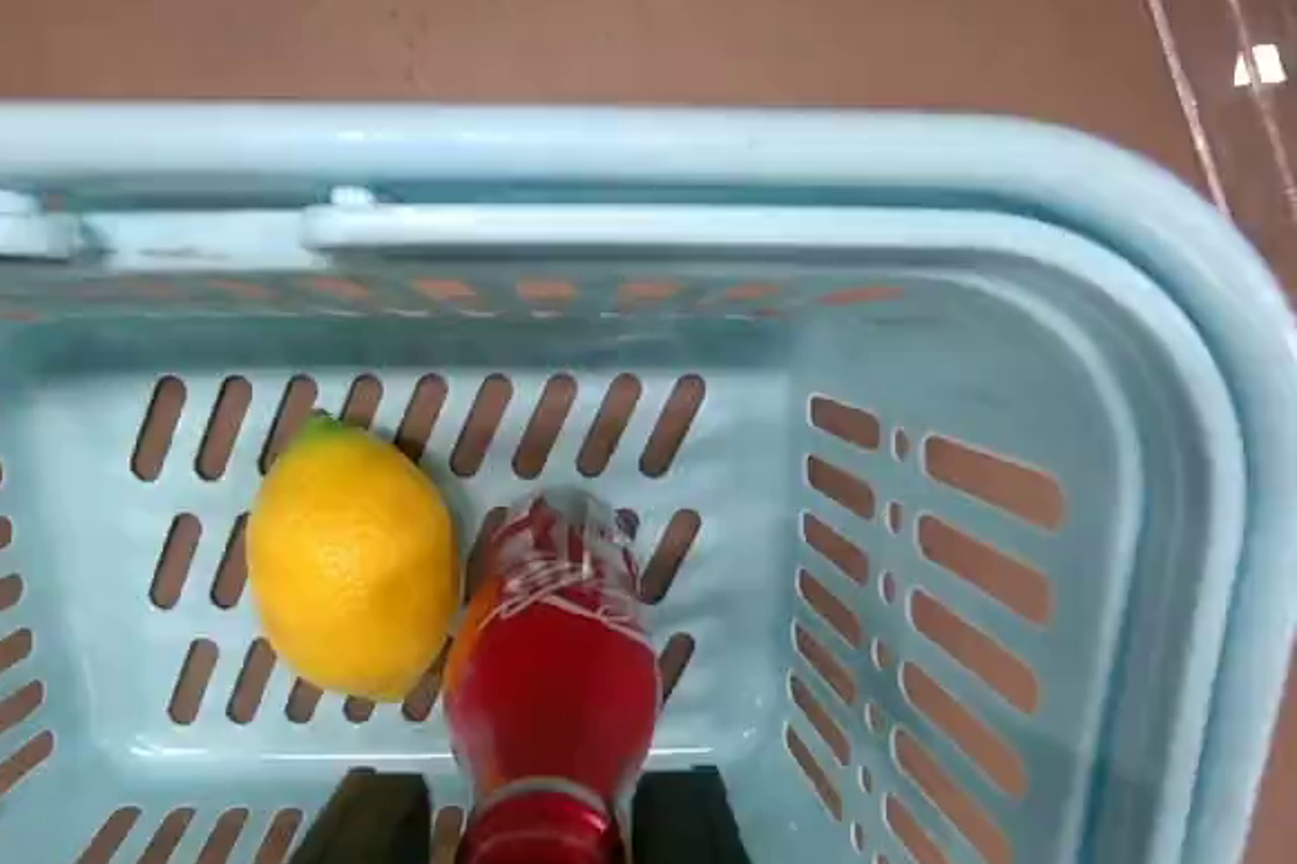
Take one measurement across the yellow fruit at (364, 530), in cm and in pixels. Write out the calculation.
True span ≈ 7.6 cm
Edge pixels: (309, 679), (396, 447)
Span in pixels = √((396 − 309)² + (679 − 447)²) = 248 px
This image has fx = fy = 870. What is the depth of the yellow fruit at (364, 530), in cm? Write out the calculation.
Distance = focal length × true span / span in pixels = 870 × 7.6 / 248 = 26.7 cm
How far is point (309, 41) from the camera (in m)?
0.262
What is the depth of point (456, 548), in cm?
27.6
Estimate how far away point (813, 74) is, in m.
0.268
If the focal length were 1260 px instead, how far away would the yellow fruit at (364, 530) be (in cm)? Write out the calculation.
Distance = focal length × true span / span in pixels = 1260 × 7.6 / 248 = 38.6 cm
